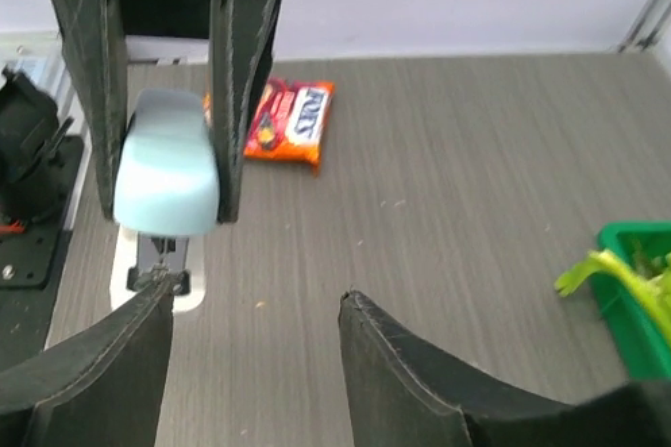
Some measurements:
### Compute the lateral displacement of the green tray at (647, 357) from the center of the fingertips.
295 mm right

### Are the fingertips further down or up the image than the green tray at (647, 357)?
up

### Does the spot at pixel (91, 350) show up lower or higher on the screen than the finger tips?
lower

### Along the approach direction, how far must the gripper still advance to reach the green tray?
104 mm

